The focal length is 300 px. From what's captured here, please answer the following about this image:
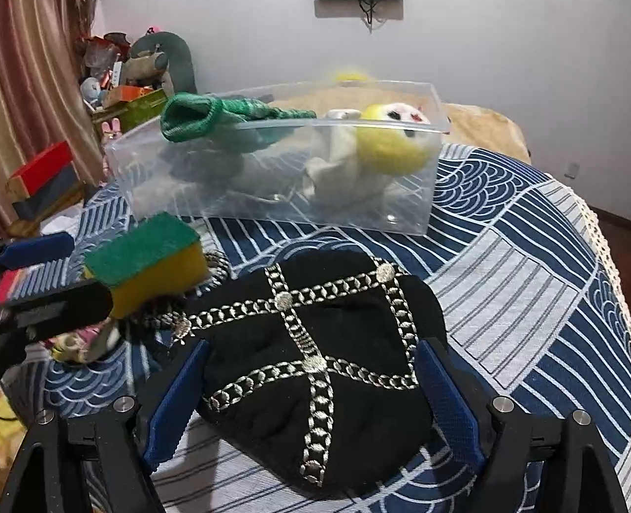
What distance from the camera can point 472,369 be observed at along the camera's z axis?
0.111m

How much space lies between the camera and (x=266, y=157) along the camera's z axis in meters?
0.170

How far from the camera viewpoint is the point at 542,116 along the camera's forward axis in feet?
3.578

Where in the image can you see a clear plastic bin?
[414, 205]

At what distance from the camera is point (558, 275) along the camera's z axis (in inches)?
5.01

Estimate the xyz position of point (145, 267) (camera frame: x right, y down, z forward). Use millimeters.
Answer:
(-84, 5, 135)

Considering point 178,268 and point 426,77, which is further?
point 426,77

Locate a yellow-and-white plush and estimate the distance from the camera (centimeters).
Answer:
(389,141), 14.3 centimeters

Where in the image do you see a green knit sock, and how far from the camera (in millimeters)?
(202, 118), 162 millimeters

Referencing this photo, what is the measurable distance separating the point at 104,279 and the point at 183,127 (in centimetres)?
10.2

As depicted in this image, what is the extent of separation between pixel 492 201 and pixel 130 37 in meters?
2.207

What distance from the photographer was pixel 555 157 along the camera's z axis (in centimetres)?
119.2

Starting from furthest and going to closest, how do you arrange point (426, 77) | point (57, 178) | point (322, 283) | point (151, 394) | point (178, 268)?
point (426, 77)
point (57, 178)
point (178, 268)
point (322, 283)
point (151, 394)

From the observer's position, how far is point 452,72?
3.722ft

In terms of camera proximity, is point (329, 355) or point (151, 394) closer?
point (151, 394)

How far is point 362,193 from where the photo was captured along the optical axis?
0.170 metres

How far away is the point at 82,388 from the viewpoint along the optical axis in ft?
0.389

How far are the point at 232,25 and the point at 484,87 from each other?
51.59 inches

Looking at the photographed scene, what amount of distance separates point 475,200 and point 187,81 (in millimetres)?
1736

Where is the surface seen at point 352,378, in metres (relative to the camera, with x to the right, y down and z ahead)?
(0.013, 0.042, 0.098)

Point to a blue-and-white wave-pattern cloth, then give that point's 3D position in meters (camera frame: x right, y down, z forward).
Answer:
(542, 259), at (0.129, 0.001, 0.138)
